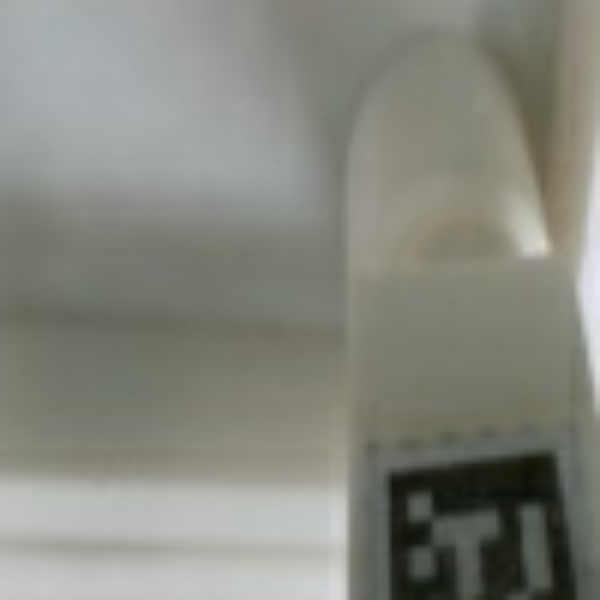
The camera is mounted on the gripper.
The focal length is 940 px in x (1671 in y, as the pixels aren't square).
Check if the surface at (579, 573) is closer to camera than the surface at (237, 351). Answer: yes
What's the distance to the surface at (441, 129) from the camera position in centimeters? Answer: 14.2
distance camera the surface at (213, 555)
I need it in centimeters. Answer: 15.9
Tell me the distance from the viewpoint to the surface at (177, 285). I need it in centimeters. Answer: 17.1
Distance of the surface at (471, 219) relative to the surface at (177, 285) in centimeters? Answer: 5.9
